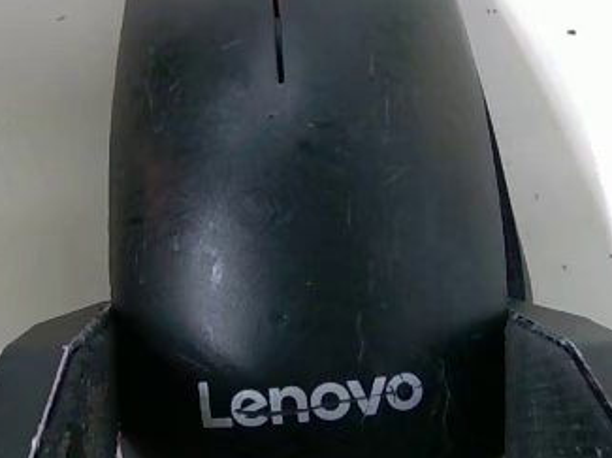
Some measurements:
Pixel (336, 253) sits 9 cm from the camera.
From the lens, the glossy mouse cover at pixel (289, 189) is about 9 cm away.
The estimated depth of pixel (162, 80) from the camera is 10 cm.
Pixel (117, 147) has a depth from the camera of 10 cm.
The vector from pixel (162, 80) to pixel (149, 215) has a length of 2 cm.
